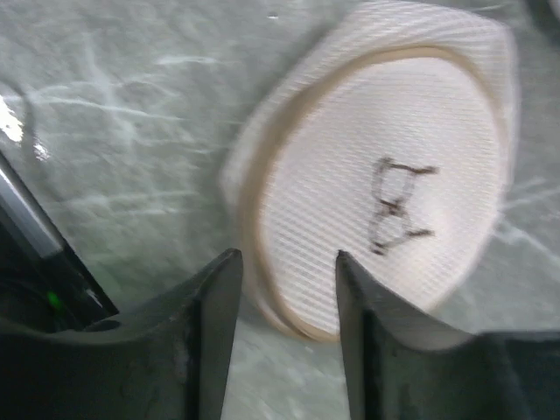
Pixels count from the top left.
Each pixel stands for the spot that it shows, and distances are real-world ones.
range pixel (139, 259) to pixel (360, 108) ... 13.6 cm
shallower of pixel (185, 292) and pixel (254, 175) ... pixel (185, 292)
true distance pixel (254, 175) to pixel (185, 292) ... 8.2 cm
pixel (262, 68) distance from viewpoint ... 19.4 cm
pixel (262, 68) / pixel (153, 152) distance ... 6.9 cm
